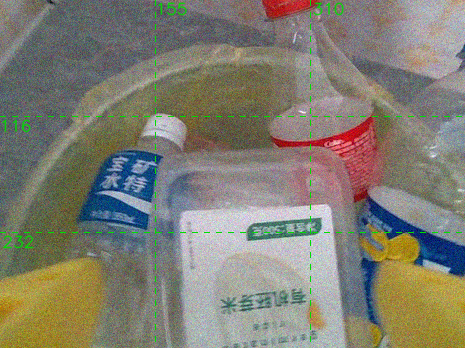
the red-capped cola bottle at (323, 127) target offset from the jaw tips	Right: 4.5 cm, up: 0.1 cm, forward: 10.1 cm
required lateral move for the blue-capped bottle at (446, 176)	Right
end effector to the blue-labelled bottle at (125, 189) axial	9.6 cm
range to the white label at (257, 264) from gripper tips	4.0 cm
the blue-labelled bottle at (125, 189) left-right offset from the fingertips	Left: 6.5 cm
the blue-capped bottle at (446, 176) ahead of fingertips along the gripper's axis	6.7 cm
